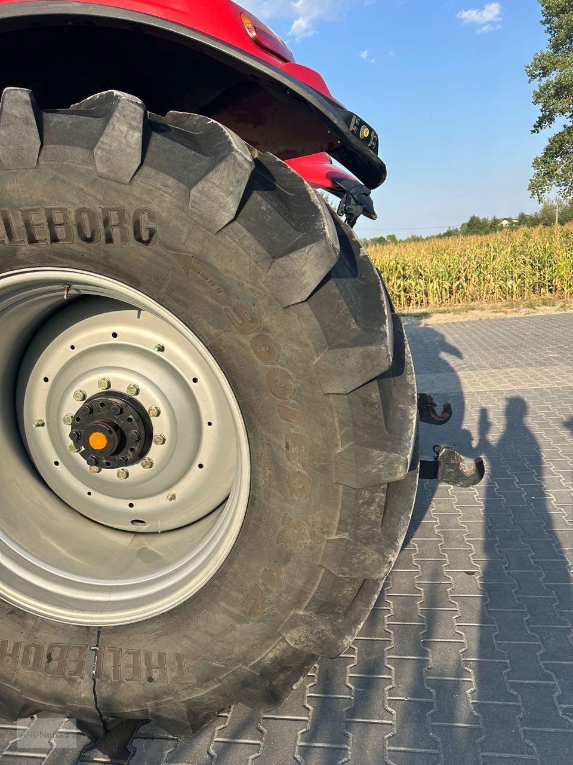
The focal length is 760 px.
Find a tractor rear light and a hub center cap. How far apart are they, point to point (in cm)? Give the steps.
Tractor rear light: pixel (266, 37), depth ≈ 259.9 cm
Hub center cap: pixel (111, 431), depth ≈ 245.7 cm
Difference across the image ≈ 142.0 cm
Depth difference = 259.9 − 245.7 = 14.2 cm
Total distance = √(difference across the image² + depth difference²) = √(142.0² + 14.2²) = 142.7 cm
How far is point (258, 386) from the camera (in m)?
2.207
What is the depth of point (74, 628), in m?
2.446
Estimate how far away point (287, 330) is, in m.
2.128
